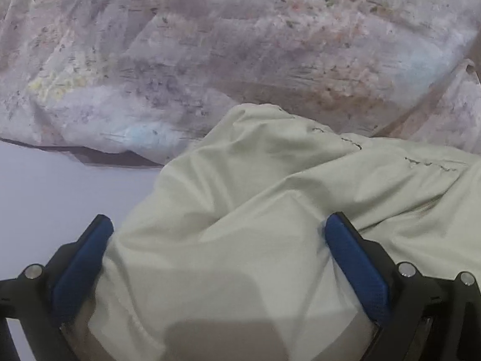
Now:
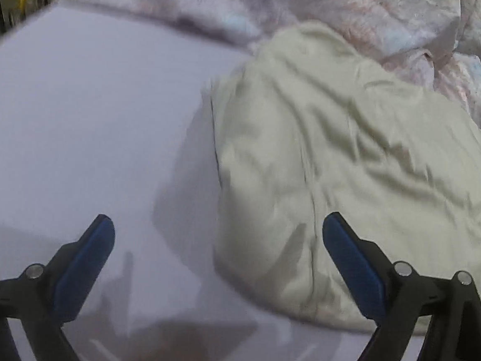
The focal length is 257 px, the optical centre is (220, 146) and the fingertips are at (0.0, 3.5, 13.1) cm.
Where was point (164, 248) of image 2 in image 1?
out of view
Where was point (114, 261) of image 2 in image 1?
out of view
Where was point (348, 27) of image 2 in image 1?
[322, 82]
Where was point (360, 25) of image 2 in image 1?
[345, 68]
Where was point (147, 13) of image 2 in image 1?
[49, 142]
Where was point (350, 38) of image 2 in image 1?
[332, 101]
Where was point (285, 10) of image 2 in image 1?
[205, 90]
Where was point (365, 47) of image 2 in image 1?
[364, 109]
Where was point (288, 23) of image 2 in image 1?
[218, 110]
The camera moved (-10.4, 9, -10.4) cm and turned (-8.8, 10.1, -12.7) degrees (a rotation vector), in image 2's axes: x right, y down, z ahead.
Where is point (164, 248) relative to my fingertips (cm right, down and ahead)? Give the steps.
Match in image 1: out of view, so can't triangulate
Depth: about 15.1 cm
Right of the camera: about -3.5 cm
Down from the camera: about 6.5 cm
From the fingertips = (right, down, depth) - fingertips = (-3.5, 6.5, 15.1) - (0.0, 3.5, 13.1) = (-3.5, 3.0, 2.0) cm
Between the fingers? no
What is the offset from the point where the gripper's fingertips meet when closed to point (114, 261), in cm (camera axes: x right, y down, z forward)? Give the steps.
Match in image 1: out of view, so can't triangulate
Depth: about 13.7 cm
Right of the camera: about -6.5 cm
Down from the camera: about 7.1 cm
From the fingertips = (right, down, depth) - fingertips = (-6.5, 7.1, 13.7) - (0.0, 3.5, 13.1) = (-6.5, 3.6, 0.6) cm
Between the fingers? no
